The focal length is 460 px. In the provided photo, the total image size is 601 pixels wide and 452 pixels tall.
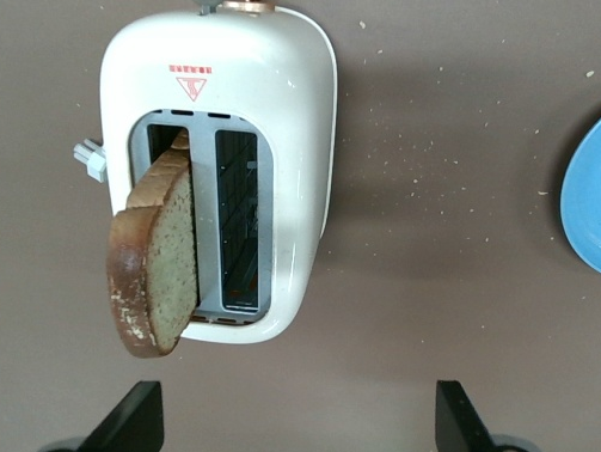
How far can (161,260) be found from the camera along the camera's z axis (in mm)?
253

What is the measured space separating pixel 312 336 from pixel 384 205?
7.11 inches

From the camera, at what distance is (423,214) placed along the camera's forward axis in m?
0.445

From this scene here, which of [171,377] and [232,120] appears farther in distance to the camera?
[171,377]

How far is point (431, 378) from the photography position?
1.751 feet

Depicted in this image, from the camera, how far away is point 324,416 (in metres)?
0.584

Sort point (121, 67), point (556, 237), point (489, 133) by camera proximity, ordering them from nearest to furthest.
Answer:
1. point (121, 67)
2. point (489, 133)
3. point (556, 237)

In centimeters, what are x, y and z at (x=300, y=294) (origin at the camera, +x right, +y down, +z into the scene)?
(0.0, 4.7, 32.3)

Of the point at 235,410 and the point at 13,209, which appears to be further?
the point at 235,410

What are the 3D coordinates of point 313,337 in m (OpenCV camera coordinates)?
(0.016, 0.127, 0.530)

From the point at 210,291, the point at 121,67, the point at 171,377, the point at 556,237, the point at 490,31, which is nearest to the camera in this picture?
the point at 121,67

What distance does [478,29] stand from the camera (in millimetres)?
367

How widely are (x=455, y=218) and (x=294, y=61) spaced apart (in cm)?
25.4

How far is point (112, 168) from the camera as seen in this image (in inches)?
11.38

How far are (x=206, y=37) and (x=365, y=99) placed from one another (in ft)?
0.620

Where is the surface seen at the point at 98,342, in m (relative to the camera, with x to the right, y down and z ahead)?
(-0.243, 0.141, 0.577)

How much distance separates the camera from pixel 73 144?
0.463 metres

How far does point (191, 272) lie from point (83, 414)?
0.456m

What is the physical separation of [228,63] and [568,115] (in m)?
0.303

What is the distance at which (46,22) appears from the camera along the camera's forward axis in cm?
41.5

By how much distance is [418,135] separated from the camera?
412 mm

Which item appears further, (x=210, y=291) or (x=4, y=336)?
(x=4, y=336)

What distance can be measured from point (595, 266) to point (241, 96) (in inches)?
14.61
